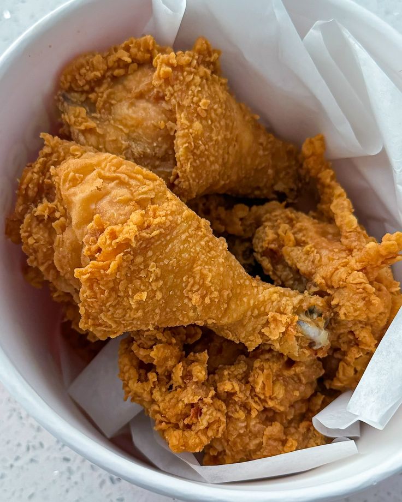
From the viewpoint of this photo, the fried chicken drumstick seen at <147, 257> is 270 millimeters away.
The estimated depth of the spot at <274, 299> from the camera is 292 millimeters.
The spot at <344, 344> appears at a camera distance of 300 millimeters.
The range from the camera to the spot at <312, 401> is 307 millimeters.
